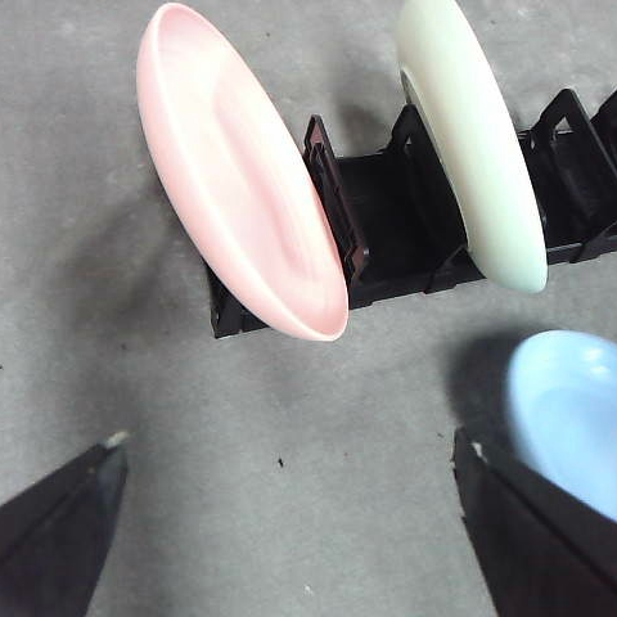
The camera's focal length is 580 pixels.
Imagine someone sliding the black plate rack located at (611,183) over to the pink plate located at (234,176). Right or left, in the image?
left
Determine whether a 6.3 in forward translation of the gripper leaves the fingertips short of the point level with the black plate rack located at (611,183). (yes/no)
yes
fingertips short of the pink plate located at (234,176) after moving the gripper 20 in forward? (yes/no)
no
